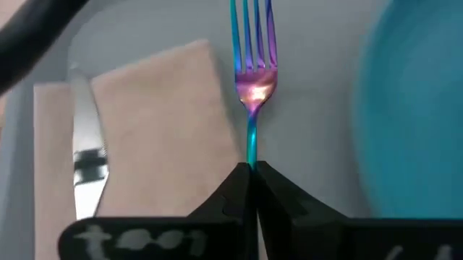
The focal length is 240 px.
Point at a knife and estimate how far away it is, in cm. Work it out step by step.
Position in the image: (88, 144)
Endpoints: (72, 143), (102, 142)
Apparent size = √((102 - 72)² + (143 - 142)²) = 30 px
Physical size ≈ 1.9 cm
Depth = focal length × physical size / apparent size = 240 × 1.9 / 30 = 15.2 cm
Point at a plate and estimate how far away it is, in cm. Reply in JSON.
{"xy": [419, 108], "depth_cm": 12.1}
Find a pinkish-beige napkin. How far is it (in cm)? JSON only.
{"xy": [166, 130], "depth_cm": 14.2}
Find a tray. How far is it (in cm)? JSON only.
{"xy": [311, 108], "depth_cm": 13.7}
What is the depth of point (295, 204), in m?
0.066
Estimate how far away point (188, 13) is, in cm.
17.3
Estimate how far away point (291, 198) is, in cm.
7.0
